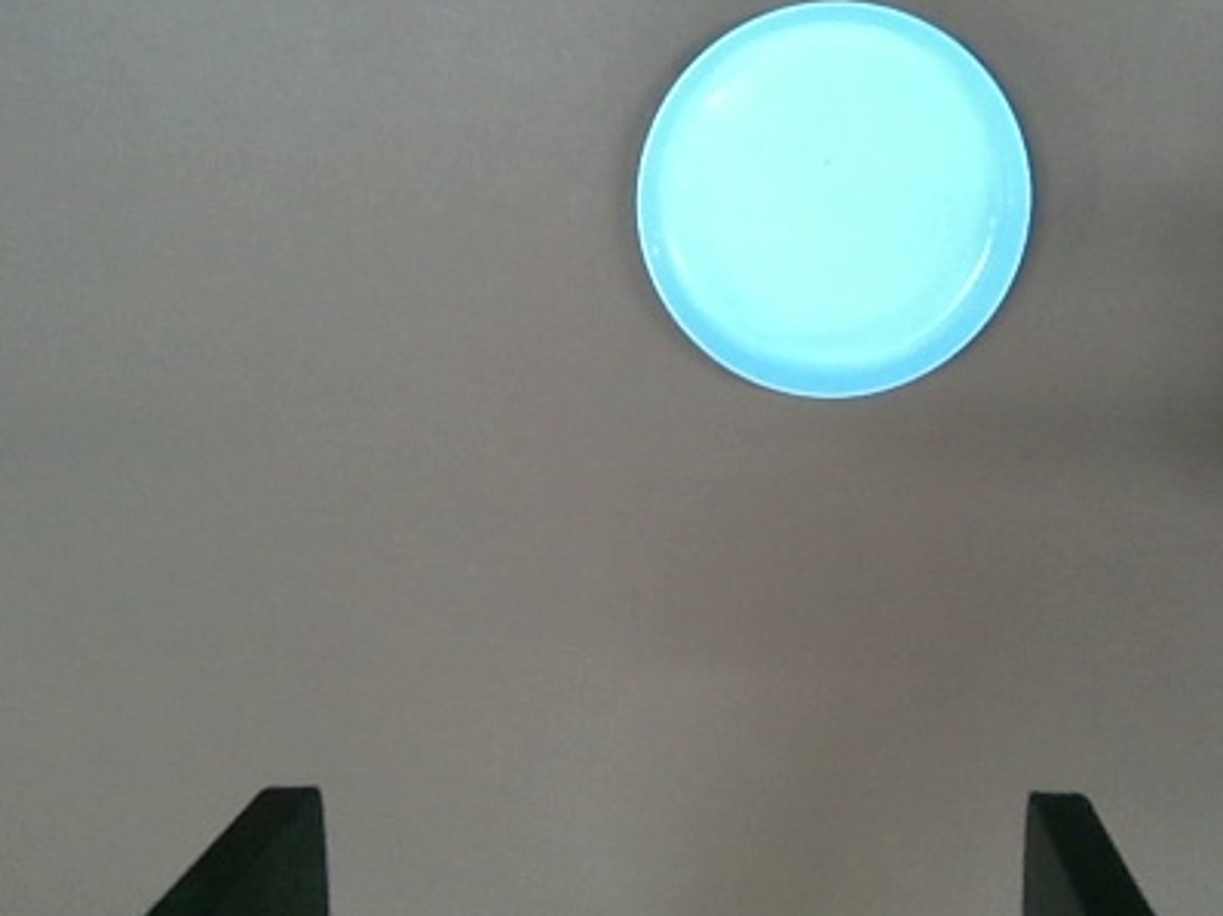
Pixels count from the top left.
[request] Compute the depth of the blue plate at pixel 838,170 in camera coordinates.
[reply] 56.7 cm
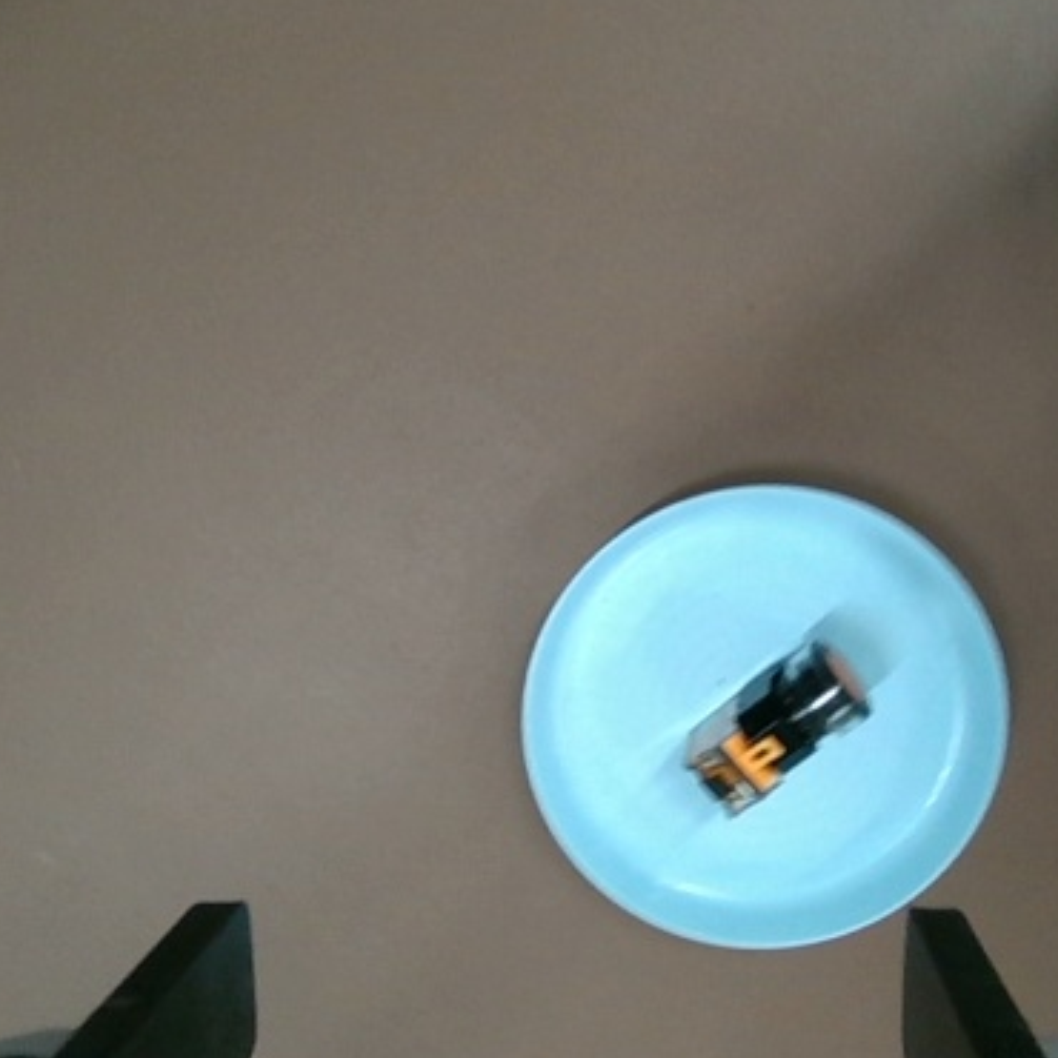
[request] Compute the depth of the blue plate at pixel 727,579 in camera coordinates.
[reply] 42.9 cm
